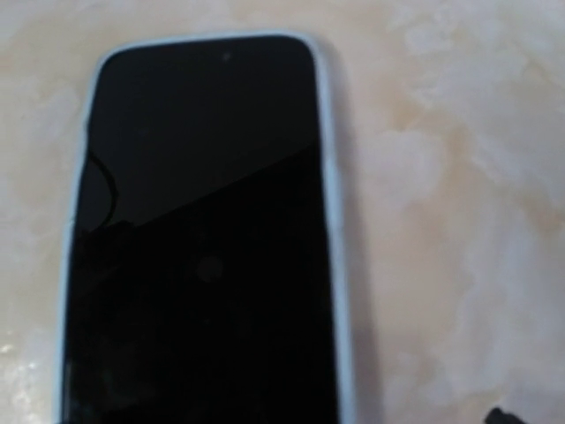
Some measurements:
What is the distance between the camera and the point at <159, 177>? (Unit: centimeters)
12.2 cm
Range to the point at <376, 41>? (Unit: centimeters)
14.8 cm
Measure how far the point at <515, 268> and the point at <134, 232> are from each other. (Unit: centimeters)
10.7 cm
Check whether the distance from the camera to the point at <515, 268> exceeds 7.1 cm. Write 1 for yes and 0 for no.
1
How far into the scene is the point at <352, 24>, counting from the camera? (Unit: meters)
0.151 m
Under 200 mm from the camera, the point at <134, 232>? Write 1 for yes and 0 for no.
1
